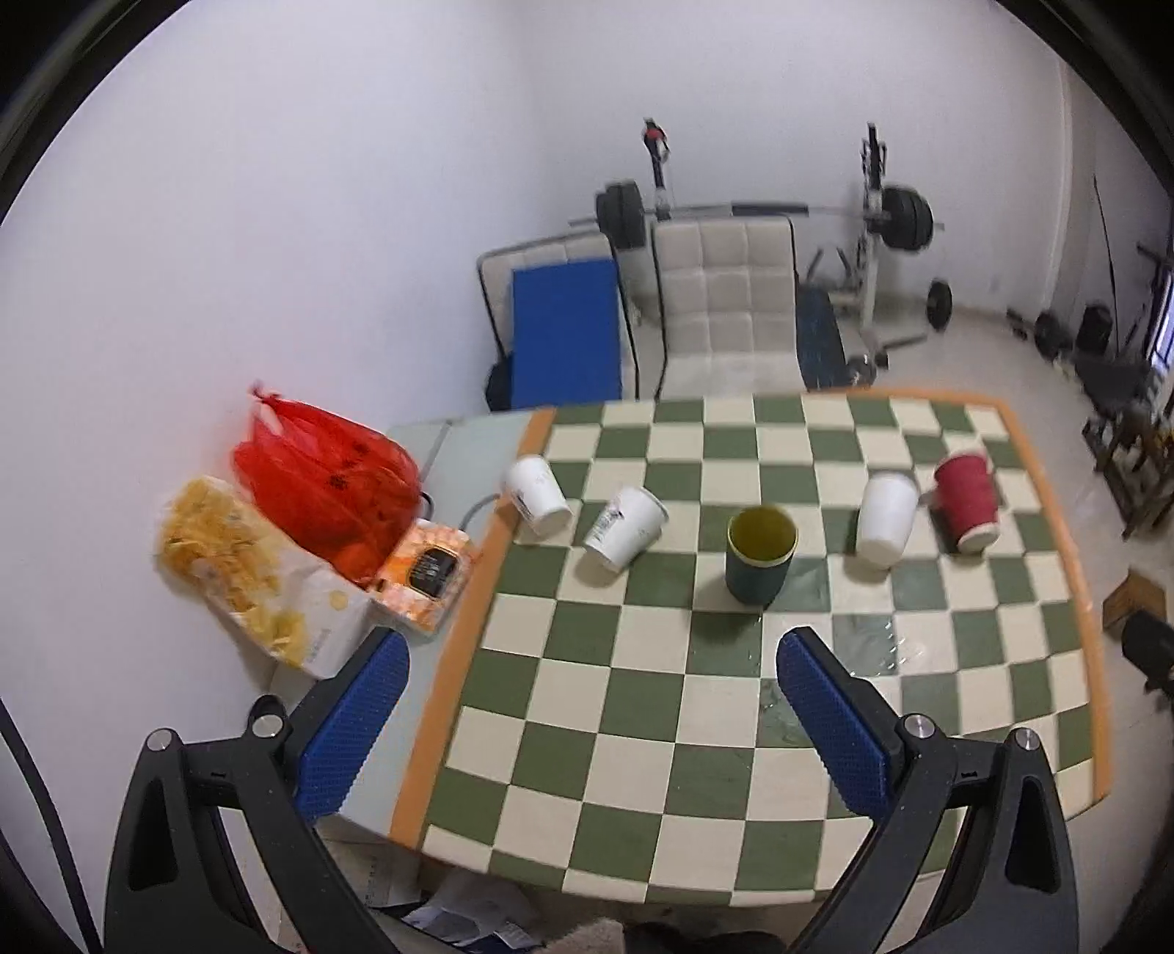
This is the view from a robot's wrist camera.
Give the true size of the white cup at (537, 494) along its longest axis. (Unit: mm) Tell me briefly.
Answer: I'd guess 105 millimetres.
Estimate the white cup at (537, 494)'s real width, not how big it looks in the image. (Unit: mm) Tell me briefly.
Answer: Roughly 60 millimetres.
Which sits closer to the camera, the orange box or the green-and-cream checkered table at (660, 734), in this frame? Tell me briefly.
Answer: That's the green-and-cream checkered table.
Estimate the distance from the camera to the white cup at (537, 494). (Unit: mm) Tell me briefly.
Answer: I'd estimate 565 millimetres.
If you measured from the camera, would the red plastic bag at (322, 470) or the snack bag at (249, 573) be closer? Tell me briefly.
Answer: That would be the snack bag.
